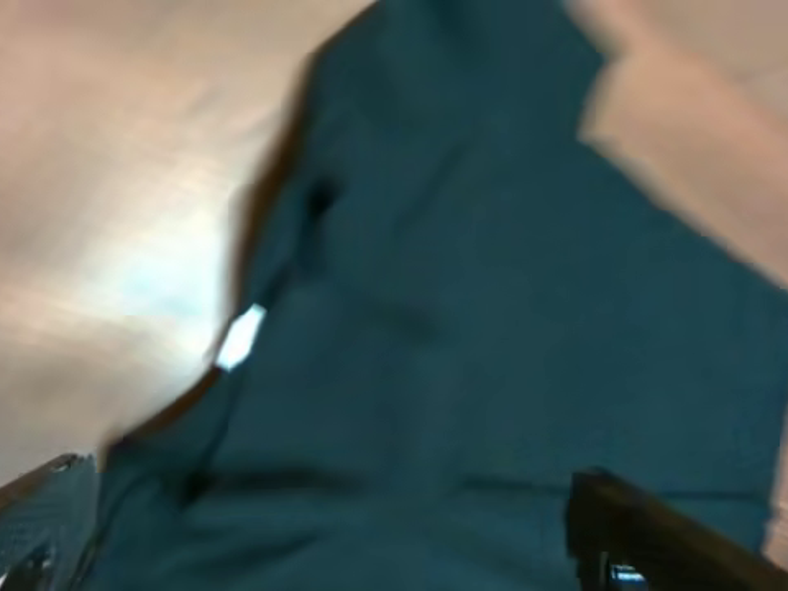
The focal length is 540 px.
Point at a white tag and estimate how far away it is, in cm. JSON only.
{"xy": [237, 345], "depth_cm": 29.7}
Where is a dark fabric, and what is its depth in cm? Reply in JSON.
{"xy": [517, 337], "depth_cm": 38.2}
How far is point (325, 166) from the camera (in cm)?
31.7
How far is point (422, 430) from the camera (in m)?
0.335
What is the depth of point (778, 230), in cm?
54.9
